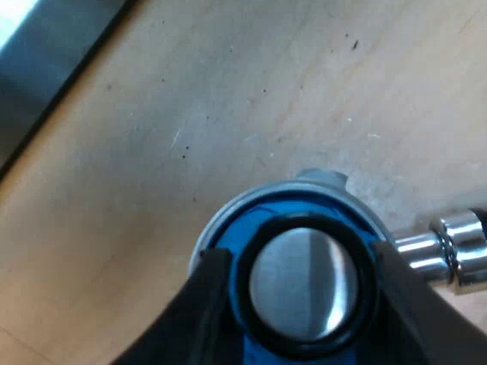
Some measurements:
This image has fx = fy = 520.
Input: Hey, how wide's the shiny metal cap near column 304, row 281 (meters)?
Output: 0.018 m
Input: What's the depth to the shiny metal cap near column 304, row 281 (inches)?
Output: 3.3 in
